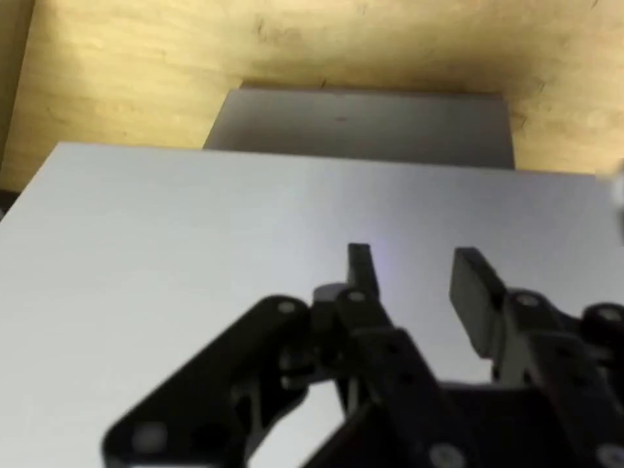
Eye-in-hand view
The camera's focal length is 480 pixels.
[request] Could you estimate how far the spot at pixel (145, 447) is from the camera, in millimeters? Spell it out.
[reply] seventy-seven millimetres
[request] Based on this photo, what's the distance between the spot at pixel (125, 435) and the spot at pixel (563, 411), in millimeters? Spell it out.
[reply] seventy-three millimetres
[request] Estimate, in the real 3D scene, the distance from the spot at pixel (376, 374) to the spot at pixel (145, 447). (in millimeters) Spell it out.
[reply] forty-one millimetres
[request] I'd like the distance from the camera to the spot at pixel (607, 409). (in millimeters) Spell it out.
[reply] seventy-eight millimetres
